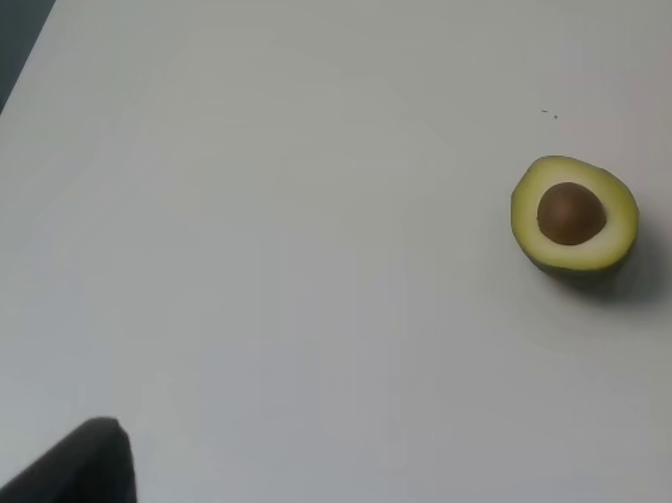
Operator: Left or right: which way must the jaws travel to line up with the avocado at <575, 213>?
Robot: right
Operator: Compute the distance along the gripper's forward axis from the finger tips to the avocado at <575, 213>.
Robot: 27.9 cm
